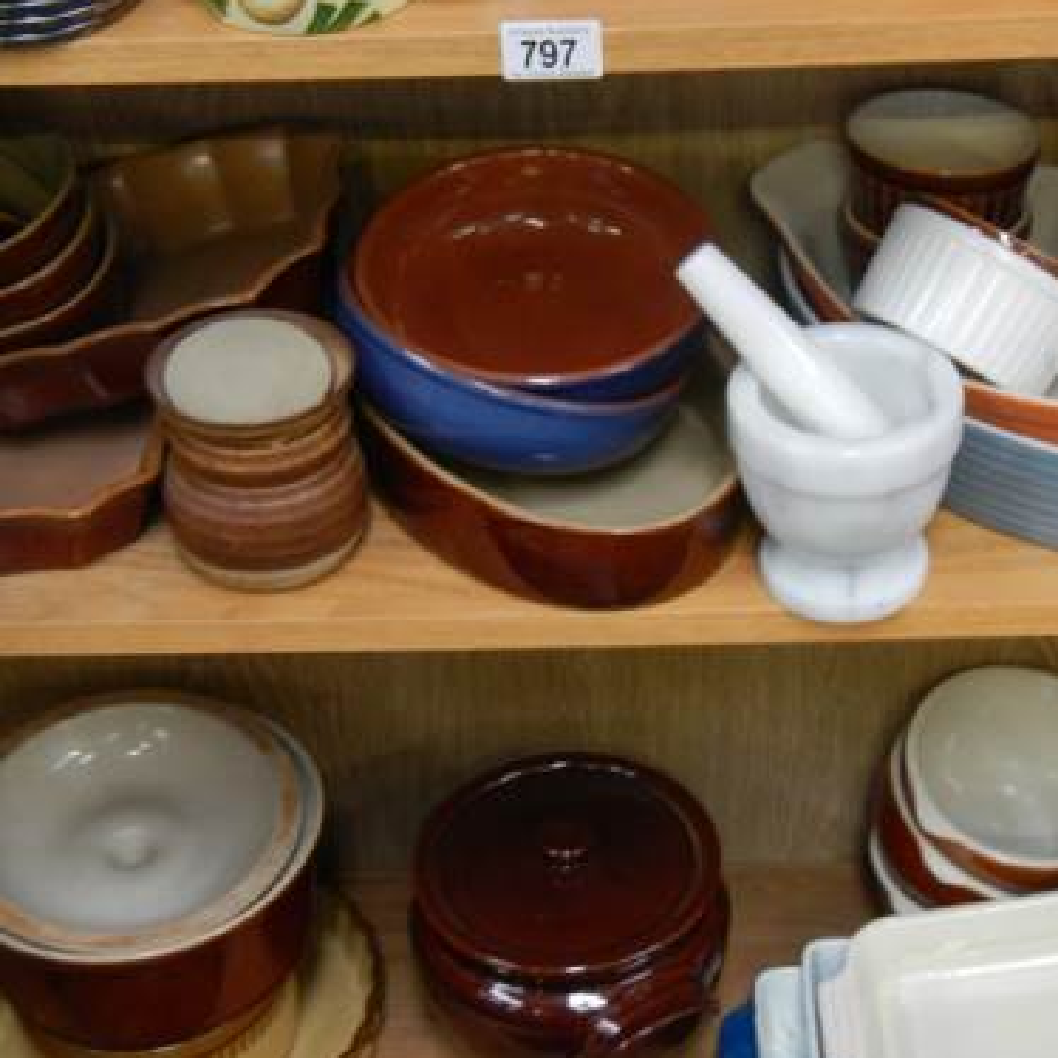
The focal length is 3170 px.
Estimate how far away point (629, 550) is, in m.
1.52
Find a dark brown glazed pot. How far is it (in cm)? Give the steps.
Pixel: (550, 536)
Endpoints: (380, 490), (725, 550)
Size in pixels = √((725 − 380)² + (550 − 490)²) = 350 px
True size ≈ 16.9 cm
Distance = focal length × true size / size in pixels = 3170 × 16.9 / 350 = 153.1 cm
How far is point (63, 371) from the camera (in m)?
1.57
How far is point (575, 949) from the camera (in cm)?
175.3
